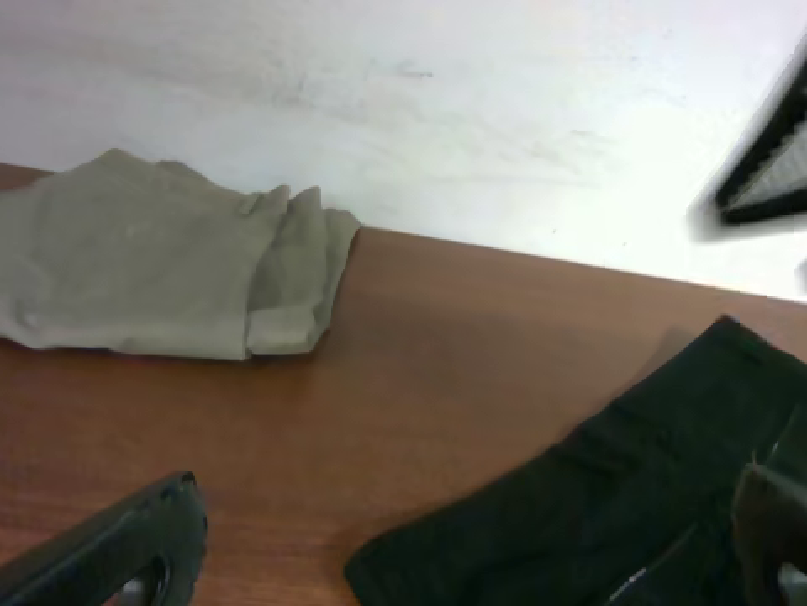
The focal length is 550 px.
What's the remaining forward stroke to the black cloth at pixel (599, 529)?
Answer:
around 15.5 cm
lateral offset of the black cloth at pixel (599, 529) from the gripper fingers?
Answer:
right: 7.4 cm
